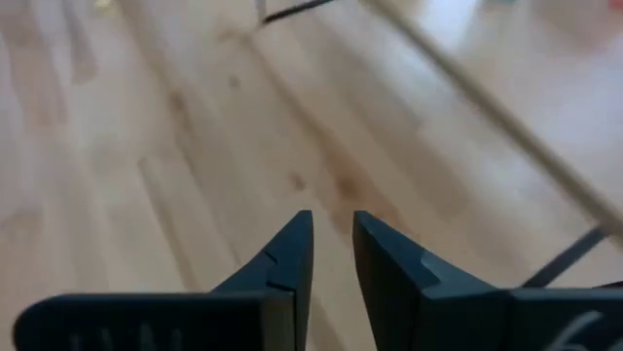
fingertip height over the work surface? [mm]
166

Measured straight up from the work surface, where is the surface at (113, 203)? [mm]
0

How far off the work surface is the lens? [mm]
271

